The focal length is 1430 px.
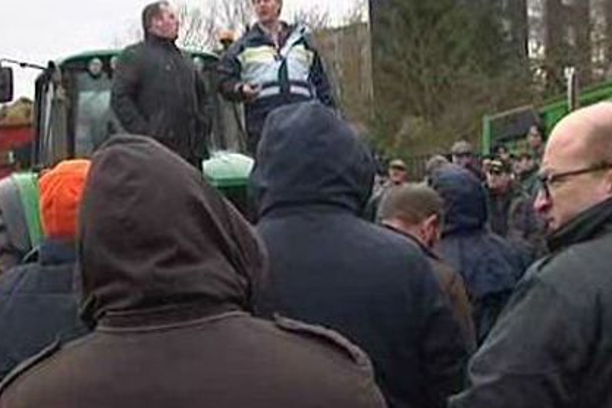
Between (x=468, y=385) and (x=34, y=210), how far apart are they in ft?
16.1

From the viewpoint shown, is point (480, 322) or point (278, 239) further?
point (480, 322)

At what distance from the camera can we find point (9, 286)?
4.76 meters

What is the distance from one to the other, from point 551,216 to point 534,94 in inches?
1403

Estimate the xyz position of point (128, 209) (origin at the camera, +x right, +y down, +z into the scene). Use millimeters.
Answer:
(-322, 9, 2588)

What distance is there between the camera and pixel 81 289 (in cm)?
278

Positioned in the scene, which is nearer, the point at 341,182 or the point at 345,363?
the point at 345,363

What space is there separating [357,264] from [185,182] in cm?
163

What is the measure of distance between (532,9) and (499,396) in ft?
185

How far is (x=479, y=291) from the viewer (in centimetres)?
634

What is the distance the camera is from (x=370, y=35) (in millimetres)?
52907

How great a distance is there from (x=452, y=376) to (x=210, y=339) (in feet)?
6.12

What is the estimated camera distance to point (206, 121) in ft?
30.8

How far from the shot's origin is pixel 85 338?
2676 mm

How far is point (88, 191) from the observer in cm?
268

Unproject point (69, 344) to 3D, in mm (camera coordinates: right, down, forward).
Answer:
(-446, 264, 2686)

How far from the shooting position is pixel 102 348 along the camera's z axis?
2599 millimetres

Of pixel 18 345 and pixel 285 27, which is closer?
pixel 18 345

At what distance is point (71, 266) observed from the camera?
4637mm

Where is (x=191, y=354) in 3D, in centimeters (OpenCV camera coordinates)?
(-20, 27, 256)

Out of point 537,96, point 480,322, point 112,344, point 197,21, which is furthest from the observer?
point 197,21

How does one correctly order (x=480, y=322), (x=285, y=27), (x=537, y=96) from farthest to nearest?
(x=537, y=96)
(x=285, y=27)
(x=480, y=322)

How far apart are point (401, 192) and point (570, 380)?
2234 mm
